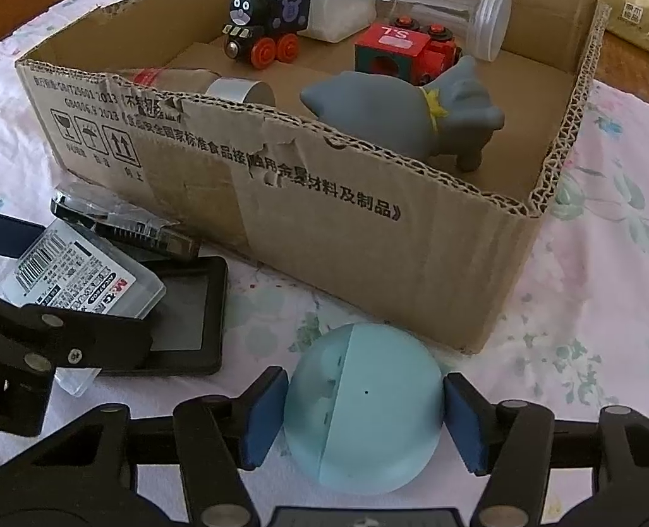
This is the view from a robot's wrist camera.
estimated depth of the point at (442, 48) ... 239 mm
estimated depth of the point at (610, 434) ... 73 mm
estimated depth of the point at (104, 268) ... 170 mm
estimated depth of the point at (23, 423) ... 87 mm
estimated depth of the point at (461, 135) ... 174 mm
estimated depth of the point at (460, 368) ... 164 mm
